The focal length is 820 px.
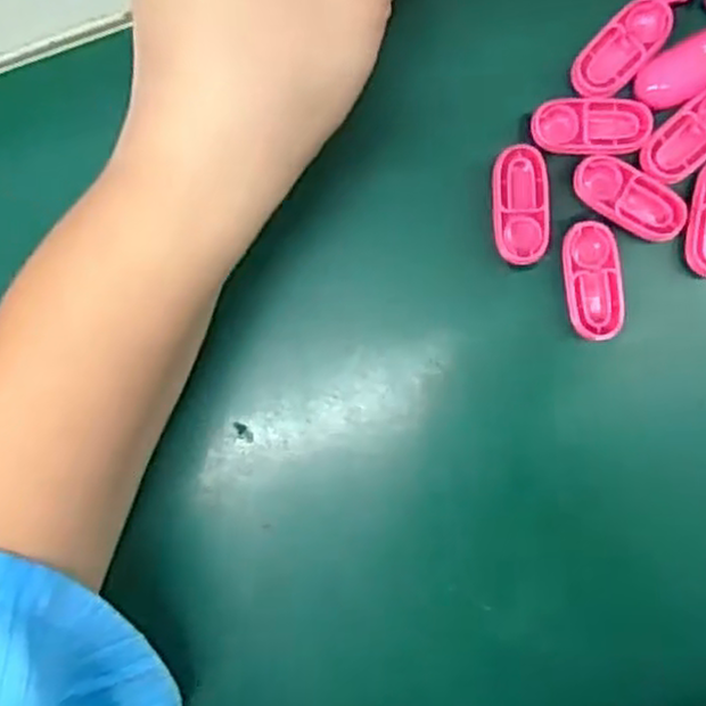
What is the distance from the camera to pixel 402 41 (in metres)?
0.253

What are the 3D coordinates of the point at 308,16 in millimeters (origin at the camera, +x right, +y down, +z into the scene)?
(-9, -73, 172)

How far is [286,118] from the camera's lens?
0.590 feet

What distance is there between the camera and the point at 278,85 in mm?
175

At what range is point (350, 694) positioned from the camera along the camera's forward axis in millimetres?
267

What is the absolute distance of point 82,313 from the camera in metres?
0.189

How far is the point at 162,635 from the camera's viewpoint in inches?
10.22

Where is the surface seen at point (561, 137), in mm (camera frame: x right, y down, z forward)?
(62, -64, 231)

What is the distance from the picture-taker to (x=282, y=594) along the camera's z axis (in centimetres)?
27.1

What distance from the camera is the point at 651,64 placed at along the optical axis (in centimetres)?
22.6

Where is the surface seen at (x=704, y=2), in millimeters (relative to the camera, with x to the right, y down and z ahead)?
(103, -103, 225)

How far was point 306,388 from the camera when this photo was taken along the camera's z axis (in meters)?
0.277
